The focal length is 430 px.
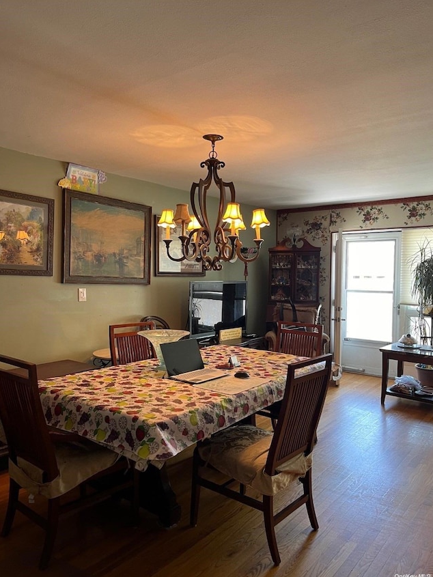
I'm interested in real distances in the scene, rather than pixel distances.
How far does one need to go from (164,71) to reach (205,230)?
1.02 meters

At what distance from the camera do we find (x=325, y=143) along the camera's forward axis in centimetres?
305

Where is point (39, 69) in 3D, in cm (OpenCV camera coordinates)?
(-82, -101, 199)

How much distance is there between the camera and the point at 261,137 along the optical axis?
9.52 feet

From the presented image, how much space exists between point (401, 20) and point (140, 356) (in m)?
2.51

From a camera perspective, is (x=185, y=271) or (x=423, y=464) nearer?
(x=423, y=464)

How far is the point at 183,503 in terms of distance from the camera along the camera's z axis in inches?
99.6

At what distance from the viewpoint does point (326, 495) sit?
2.64 metres

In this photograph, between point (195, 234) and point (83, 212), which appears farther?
point (83, 212)

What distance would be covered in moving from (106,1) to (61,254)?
243 centimetres

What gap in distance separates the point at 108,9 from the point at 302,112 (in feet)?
4.16

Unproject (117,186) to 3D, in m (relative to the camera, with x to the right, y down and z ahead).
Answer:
(-0.94, -0.97, 4.10)

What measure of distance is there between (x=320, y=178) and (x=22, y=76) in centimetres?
288

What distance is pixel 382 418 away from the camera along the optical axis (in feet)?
13.5

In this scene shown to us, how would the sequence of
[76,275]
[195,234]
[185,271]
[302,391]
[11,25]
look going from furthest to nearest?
[185,271], [76,275], [195,234], [302,391], [11,25]

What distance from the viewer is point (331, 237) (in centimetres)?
589

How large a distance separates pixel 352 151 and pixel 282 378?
1826 millimetres

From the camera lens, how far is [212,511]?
2436 mm

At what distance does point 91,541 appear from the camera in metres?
2.14

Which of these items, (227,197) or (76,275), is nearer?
(76,275)

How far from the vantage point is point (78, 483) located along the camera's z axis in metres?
1.96

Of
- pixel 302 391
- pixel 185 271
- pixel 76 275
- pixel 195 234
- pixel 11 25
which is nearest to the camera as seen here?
pixel 11 25

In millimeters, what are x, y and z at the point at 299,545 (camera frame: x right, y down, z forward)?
(411, 1271, 2135)
